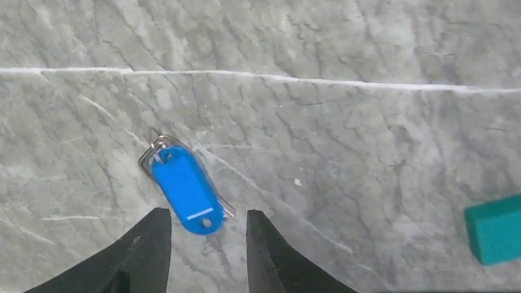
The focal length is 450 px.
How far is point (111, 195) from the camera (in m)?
0.227
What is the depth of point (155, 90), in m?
0.206
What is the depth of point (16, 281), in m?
0.251
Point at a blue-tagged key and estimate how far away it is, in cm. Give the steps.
Position in the image: (167, 162)
Endpoints: (152, 141), (217, 230)
Span in the image = √((217 - 152)² + (230 - 141)²) = 110 px
Physical span ≈ 5.4 cm
Depth = focal length · physical span / span in the image = 450 · 5.4 / 110 = 22.1 cm
